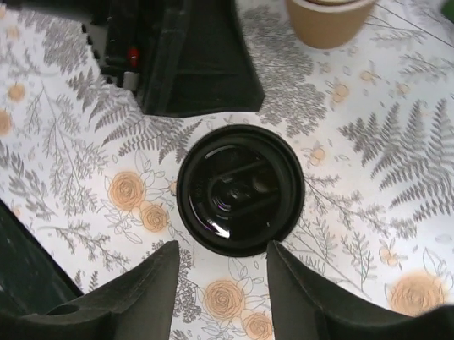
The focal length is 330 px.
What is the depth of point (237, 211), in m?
0.211
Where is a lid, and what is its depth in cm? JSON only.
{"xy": [240, 179], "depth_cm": 21.1}
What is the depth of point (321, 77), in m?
0.302
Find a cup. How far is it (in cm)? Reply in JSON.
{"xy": [325, 25], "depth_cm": 24.2}
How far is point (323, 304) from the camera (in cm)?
8.0
